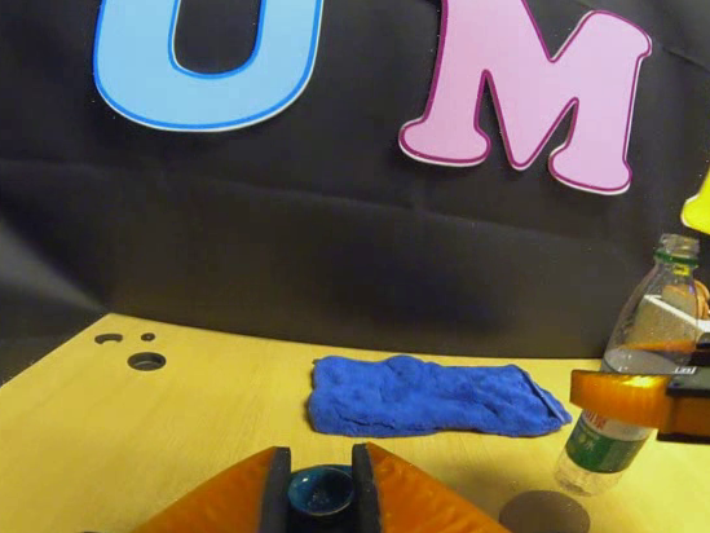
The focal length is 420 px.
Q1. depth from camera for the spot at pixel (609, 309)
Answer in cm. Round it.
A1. 62 centimetres from the camera.

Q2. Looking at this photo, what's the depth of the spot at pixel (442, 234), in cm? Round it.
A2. The camera is 54 centimetres from the spot at pixel (442, 234).

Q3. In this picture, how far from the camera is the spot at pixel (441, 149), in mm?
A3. Estimated at 481 millimetres.

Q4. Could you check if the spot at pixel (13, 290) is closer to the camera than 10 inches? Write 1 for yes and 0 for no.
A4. 0

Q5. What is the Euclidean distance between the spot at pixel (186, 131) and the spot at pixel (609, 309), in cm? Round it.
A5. Approximately 73 centimetres.

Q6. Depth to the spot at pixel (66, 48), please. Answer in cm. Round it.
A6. 36 centimetres, roughly.

